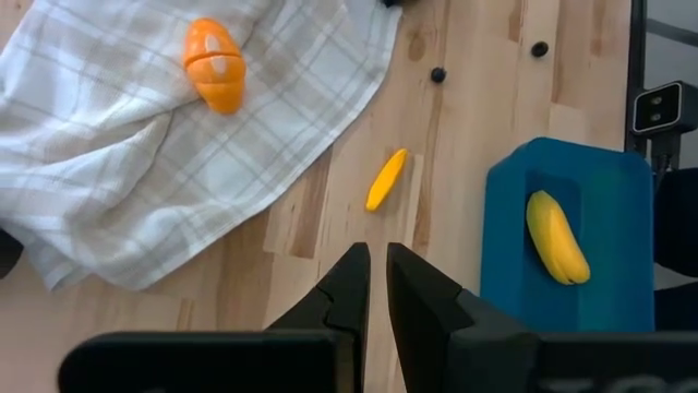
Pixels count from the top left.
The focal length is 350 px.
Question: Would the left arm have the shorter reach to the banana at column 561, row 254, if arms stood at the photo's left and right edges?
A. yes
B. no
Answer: B

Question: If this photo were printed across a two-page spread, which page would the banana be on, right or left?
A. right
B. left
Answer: A

